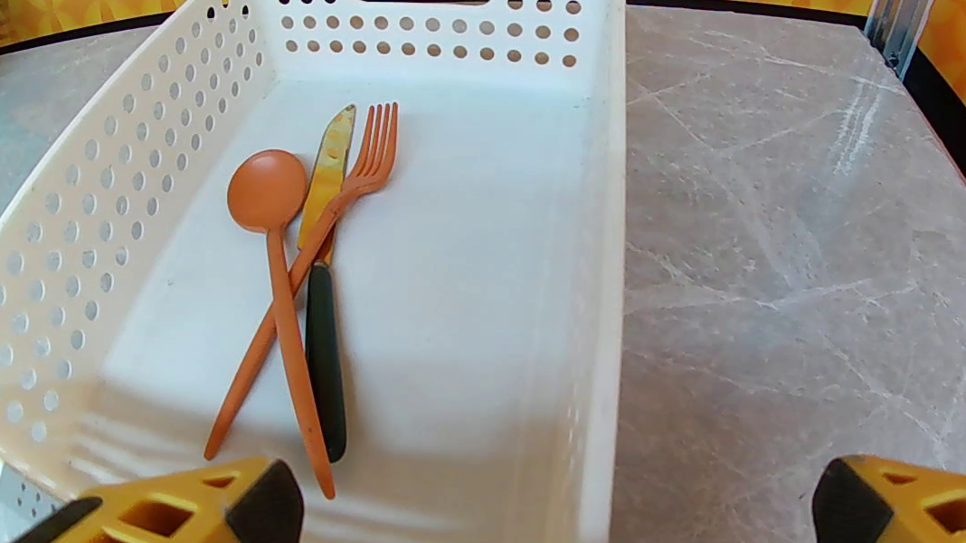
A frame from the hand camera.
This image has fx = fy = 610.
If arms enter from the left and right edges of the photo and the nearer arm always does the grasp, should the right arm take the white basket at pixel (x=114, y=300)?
no
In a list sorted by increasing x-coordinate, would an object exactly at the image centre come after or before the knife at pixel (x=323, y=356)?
after
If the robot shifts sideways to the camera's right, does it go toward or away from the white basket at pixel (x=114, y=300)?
away from
